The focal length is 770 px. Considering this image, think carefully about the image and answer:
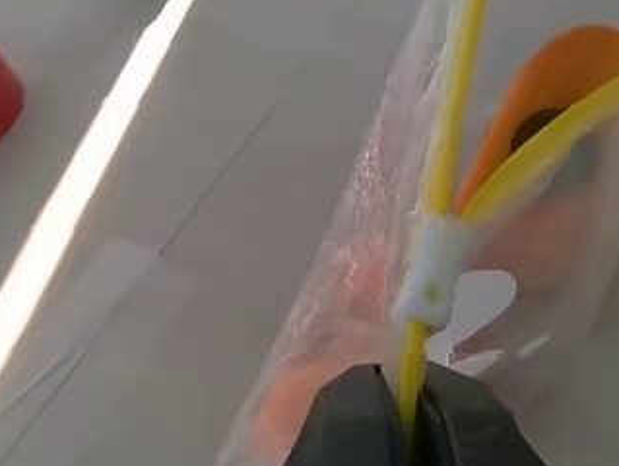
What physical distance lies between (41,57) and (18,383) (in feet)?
0.842

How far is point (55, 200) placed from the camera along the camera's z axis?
1.177ft

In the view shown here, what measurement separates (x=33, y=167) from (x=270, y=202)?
151 millimetres

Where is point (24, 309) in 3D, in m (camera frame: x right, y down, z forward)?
(-0.116, 0.031, 0.311)

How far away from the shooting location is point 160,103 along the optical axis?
1.264 ft

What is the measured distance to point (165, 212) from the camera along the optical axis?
322 millimetres

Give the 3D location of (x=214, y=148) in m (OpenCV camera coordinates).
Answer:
(-0.041, -0.036, 0.341)

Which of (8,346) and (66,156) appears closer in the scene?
(8,346)

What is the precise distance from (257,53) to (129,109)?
0.070 m

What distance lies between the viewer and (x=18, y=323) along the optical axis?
30.5 centimetres

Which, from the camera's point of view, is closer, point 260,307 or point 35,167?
point 260,307

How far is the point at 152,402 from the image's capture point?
24.9 cm

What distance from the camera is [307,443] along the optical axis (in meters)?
0.073

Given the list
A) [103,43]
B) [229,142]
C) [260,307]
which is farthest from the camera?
[103,43]

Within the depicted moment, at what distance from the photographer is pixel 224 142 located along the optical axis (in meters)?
0.342

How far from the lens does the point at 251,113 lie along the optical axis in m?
0.350

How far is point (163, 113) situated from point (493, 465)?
1.085ft

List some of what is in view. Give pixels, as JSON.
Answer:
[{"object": "clear plastic bag", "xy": [553, 224]}]
